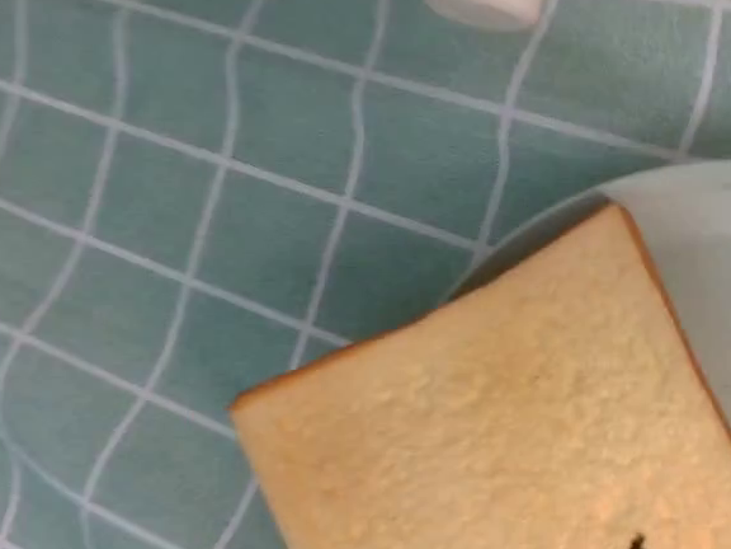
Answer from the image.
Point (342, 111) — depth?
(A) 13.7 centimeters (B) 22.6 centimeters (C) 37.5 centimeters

C

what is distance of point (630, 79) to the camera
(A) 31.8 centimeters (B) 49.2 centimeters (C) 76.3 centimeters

A

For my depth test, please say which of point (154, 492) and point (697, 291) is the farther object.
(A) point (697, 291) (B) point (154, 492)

B

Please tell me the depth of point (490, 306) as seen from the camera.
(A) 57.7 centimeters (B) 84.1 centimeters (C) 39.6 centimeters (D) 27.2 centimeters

D

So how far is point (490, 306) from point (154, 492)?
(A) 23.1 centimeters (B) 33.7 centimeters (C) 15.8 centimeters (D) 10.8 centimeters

C

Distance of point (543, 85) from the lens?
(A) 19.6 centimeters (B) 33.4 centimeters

B

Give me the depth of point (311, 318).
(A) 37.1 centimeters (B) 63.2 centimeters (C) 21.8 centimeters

A

